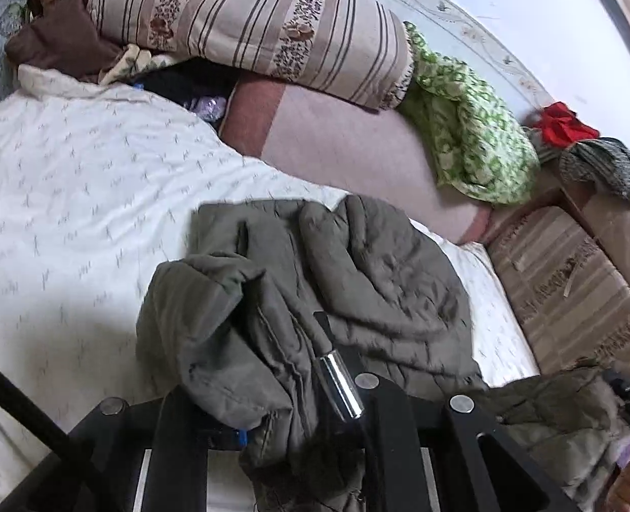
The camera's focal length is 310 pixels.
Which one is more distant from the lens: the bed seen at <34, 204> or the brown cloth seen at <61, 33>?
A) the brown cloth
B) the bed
A
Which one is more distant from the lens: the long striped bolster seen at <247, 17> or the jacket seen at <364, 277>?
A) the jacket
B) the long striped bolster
B
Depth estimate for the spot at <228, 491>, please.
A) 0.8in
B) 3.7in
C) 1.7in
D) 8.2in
D
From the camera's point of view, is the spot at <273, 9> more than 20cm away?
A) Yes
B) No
A
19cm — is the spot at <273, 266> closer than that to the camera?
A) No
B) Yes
A
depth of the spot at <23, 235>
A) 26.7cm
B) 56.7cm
A
